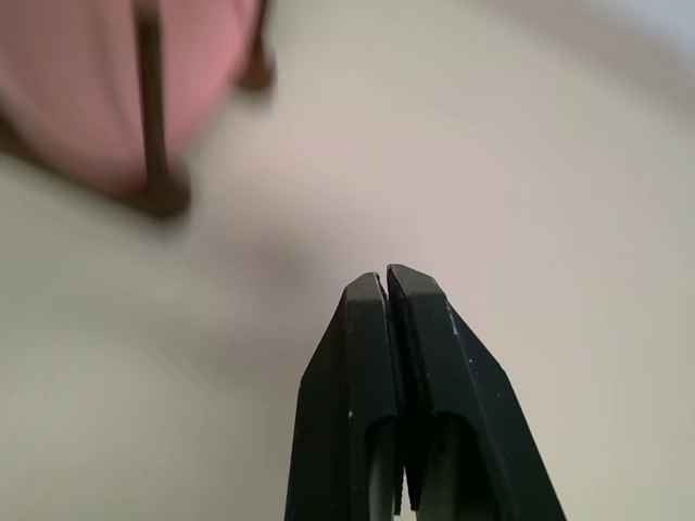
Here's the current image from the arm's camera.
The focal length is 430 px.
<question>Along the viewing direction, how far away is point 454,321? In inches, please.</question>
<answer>2.8 in.</answer>
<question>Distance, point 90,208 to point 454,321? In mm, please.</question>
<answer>165 mm.</answer>
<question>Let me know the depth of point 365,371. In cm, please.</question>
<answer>6.2 cm.</answer>
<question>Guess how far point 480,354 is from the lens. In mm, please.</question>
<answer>67 mm.</answer>
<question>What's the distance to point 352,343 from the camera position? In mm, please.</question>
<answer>66 mm.</answer>
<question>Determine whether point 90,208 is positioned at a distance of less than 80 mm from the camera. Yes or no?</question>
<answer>No.</answer>
